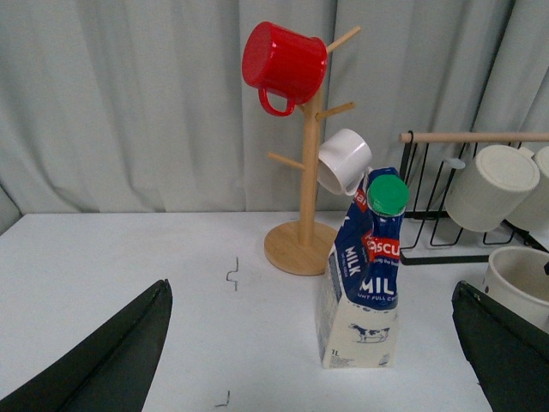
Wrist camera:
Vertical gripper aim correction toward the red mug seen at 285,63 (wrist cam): Up
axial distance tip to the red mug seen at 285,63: 286 millimetres
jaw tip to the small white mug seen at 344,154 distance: 367 millimetres
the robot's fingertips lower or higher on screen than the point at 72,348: Higher
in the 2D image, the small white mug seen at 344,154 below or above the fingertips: Above
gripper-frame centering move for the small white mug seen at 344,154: Right by 83 millimetres, then down by 90 millimetres
